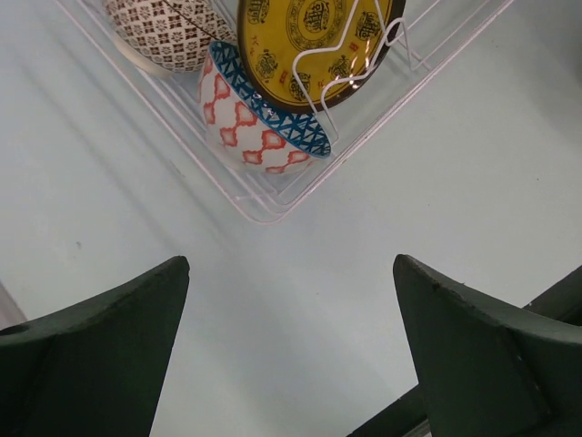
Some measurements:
> Tell me the sideways distance I'd have to cover to line up with the yellow plate located at column 277, row 29. I need it in inches.
0.4 inches left.
> For this frame, decide whether the end effector is aligned with the brown-patterned bowl located at column 165, row 35 to within 2 inches.
Nope.
> Looking at the image, is the rack located at column 437, row 27 situated on the gripper's left or right?
Right.
